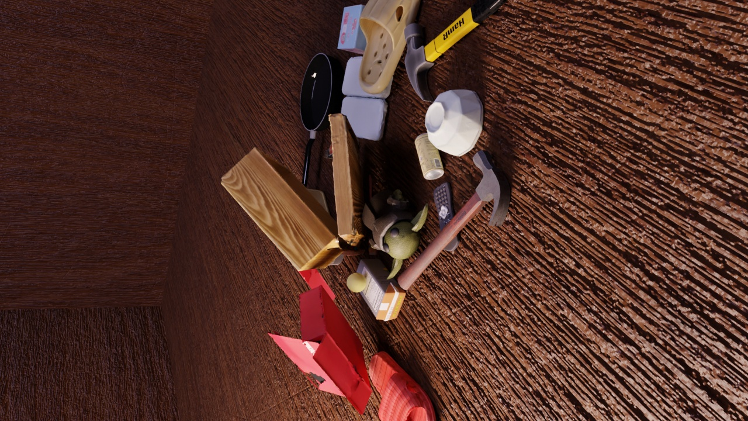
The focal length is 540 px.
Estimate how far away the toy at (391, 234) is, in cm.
104.8
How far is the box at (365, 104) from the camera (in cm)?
123.1
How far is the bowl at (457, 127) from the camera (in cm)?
92.5
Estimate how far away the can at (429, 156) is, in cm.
98.7
